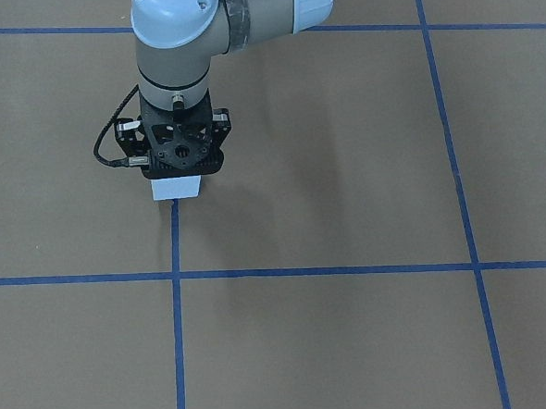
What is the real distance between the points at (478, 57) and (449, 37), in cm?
5.6
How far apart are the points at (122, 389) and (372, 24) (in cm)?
67.2
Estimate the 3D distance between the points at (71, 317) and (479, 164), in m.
0.609
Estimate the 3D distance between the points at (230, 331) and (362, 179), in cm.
28.8
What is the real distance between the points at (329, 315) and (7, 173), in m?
0.477
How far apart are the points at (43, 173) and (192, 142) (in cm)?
30.8
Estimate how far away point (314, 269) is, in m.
0.847
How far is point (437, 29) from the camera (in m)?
1.020
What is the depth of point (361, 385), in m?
0.787
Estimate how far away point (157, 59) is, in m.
0.593
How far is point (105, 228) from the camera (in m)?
0.855
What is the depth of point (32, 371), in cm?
77.6
